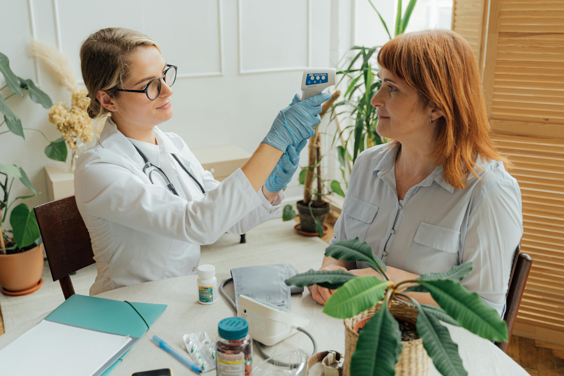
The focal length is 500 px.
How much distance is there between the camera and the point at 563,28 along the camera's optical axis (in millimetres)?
1994

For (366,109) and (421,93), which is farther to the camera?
(366,109)

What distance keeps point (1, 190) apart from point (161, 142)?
6.52 ft

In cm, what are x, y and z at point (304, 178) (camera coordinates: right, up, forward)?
(16, 7, 341)

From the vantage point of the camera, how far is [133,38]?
4.90 feet

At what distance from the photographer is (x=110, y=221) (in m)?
1.46

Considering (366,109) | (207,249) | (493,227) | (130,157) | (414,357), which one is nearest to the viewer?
(414,357)

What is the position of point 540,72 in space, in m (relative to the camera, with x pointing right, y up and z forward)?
(1.09, 0.49, 2.09)

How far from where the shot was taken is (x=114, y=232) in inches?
58.2

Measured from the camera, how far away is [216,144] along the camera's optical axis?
12.2 ft

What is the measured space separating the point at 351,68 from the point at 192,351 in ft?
9.90

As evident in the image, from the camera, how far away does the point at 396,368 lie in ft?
2.75

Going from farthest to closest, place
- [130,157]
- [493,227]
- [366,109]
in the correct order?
[366,109] → [130,157] → [493,227]

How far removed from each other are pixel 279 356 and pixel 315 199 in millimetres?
2627

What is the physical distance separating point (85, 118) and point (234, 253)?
1.25 metres

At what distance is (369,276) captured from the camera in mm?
792

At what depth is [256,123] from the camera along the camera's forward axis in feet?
12.5

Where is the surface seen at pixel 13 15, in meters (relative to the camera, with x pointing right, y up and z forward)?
(-1.58, 1.02, 2.94)

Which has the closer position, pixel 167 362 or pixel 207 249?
pixel 167 362

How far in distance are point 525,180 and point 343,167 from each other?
72.7 inches

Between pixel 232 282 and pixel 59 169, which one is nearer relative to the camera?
pixel 232 282

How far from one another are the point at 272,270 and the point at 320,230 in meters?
2.08

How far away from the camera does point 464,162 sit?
4.50 feet
